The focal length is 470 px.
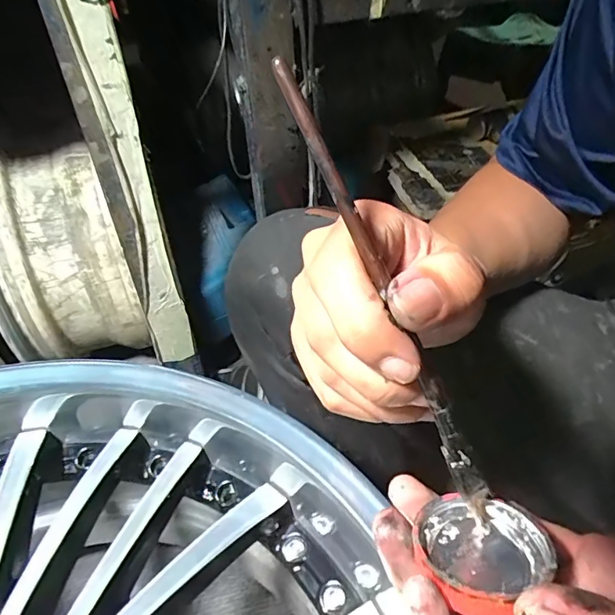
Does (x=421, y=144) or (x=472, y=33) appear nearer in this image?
(x=421, y=144)

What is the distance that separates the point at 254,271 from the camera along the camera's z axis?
340mm

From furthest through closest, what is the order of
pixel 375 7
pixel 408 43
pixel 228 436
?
pixel 408 43, pixel 375 7, pixel 228 436

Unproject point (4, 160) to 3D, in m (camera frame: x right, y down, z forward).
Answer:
(-0.361, -0.175, 0.555)

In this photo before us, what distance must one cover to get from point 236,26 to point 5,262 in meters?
0.357

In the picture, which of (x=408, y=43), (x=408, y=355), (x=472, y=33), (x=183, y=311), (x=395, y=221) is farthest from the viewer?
(x=472, y=33)

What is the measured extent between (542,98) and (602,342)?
0.602 ft

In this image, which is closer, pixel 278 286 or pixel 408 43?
pixel 278 286

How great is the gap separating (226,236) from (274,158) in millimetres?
316

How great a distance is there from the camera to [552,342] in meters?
0.341

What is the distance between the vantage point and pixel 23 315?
55.2 centimetres

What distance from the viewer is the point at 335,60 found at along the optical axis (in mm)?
972

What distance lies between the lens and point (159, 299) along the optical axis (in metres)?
0.521

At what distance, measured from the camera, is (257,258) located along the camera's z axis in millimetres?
342

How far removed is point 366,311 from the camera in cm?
14.7

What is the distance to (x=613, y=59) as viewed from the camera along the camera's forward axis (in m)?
0.268

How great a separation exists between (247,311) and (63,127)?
1.923 ft

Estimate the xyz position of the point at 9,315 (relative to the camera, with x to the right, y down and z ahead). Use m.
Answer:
(-0.343, 0.009, 0.540)

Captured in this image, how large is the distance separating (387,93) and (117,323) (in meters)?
0.949

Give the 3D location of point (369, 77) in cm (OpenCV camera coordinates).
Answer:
(14.9, -55.2, 111.6)

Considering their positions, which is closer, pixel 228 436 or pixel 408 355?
pixel 408 355

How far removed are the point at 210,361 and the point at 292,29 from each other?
60.1cm

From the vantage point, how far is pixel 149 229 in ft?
1.531
